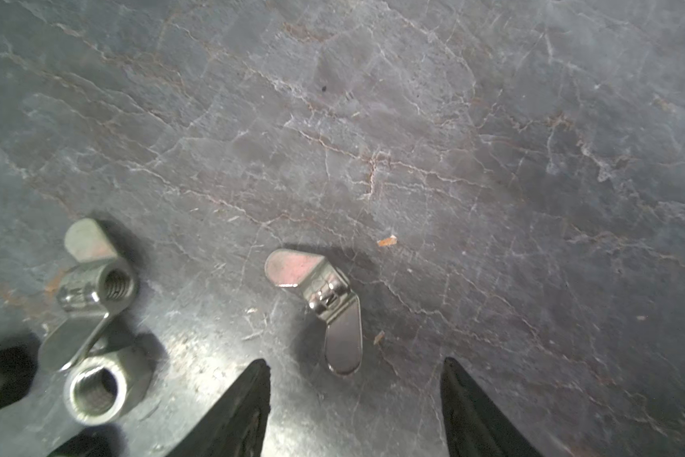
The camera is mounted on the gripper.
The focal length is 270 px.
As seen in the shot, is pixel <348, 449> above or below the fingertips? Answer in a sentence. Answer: In the shot, pixel <348, 449> is below the fingertips.
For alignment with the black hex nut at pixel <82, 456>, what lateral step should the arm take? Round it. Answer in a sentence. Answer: That's 10 cm left.
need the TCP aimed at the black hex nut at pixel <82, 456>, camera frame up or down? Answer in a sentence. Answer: Head down to aim at the black hex nut at pixel <82, 456>.
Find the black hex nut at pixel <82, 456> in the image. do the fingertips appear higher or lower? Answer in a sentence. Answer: The fingertips are higher in the image.
